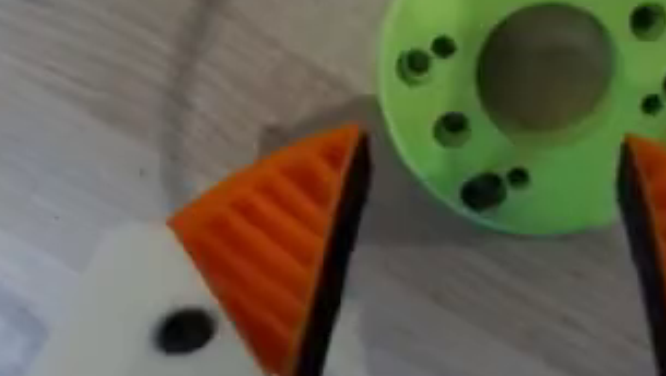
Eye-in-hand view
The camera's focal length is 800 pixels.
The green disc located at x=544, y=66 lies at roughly 21.5 cm from the camera.
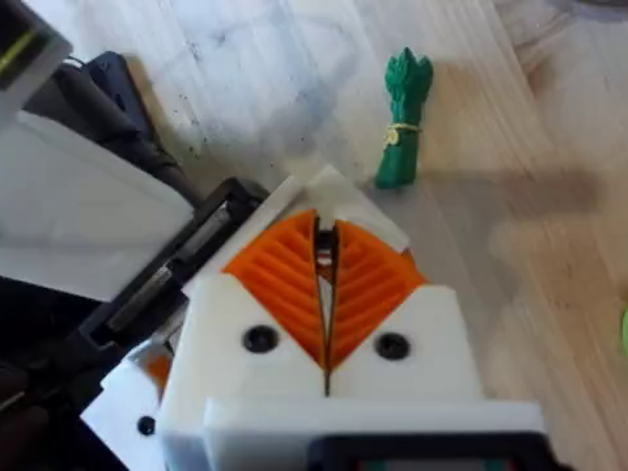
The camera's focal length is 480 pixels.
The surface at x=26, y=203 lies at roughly 16.6 cm from the camera.
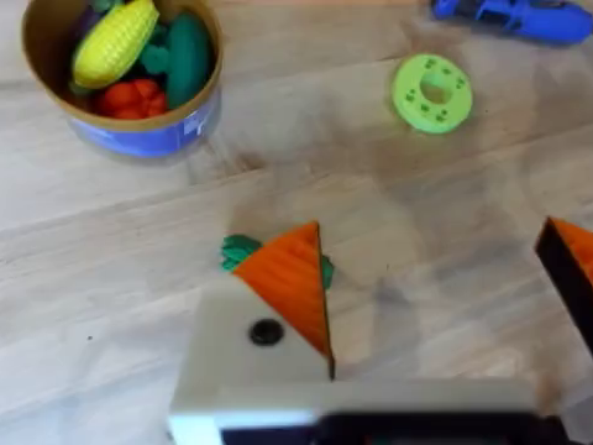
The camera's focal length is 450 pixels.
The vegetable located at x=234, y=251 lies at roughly 40.4 cm from the camera.
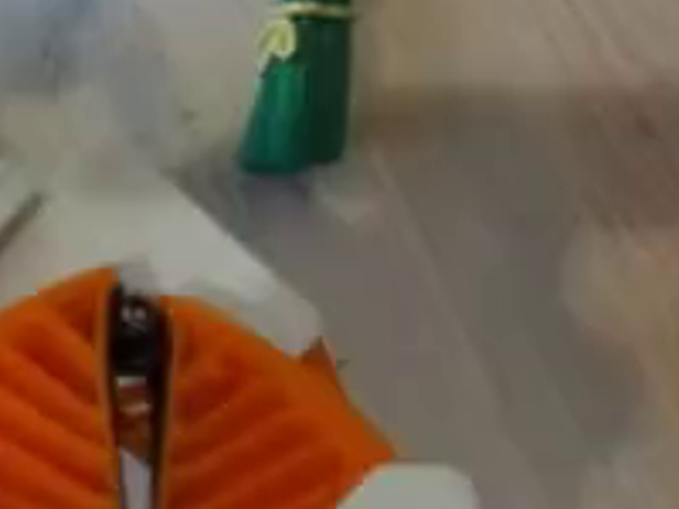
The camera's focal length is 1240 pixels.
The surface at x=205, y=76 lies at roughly 37.7 cm from the camera.
